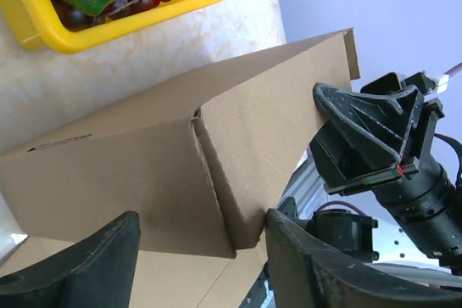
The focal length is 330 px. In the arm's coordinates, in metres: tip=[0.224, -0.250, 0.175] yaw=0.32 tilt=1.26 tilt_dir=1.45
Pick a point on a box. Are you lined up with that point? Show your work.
Box: at (198, 153)
Going straight down, the gripper lands at: (200, 218)
Gap right in the picture ≈ -0.028 m
Gap up in the picture ≈ 0.022 m
Picture right, in the arm's axes = (cos(yaw), sin(yaw)) = (cos(0.32), sin(0.32)) = (0.949, 0.315)
Picture up, in the arm's axes = (-sin(yaw), cos(yaw)) = (-0.315, 0.949)
Move = gap right · picture right + gap up · picture up = -0.028 · (0.949, 0.315) + 0.022 · (-0.315, 0.949) = (-0.034, 0.012) m
Goal = tip + move = (0.224, -0.250) + (-0.034, 0.012) = (0.190, -0.238) m
Length of the move = √((-0.034)² + 0.012²) = 0.036 m
Lined up (within 0.02 m)? 0.036 ≥ 0.02, so no
